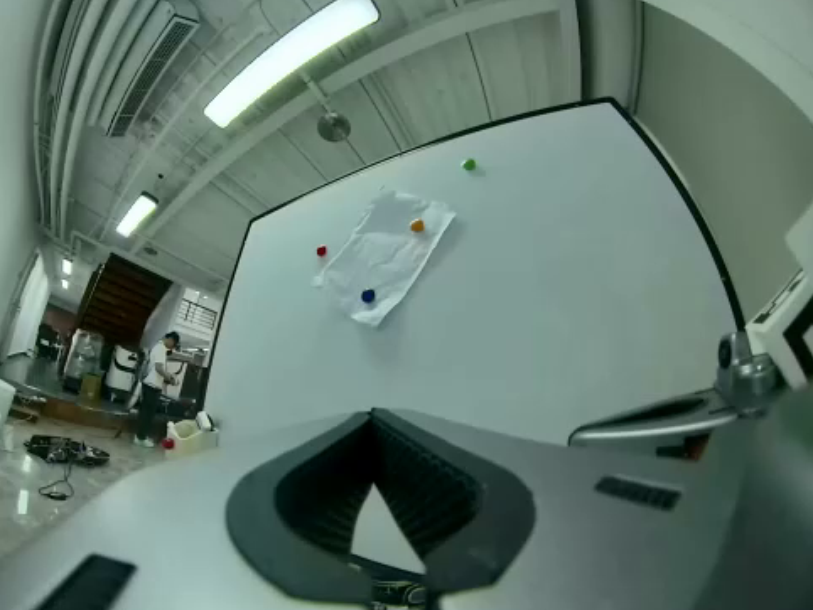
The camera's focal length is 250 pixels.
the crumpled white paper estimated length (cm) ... 30.5
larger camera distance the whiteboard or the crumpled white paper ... crumpled white paper
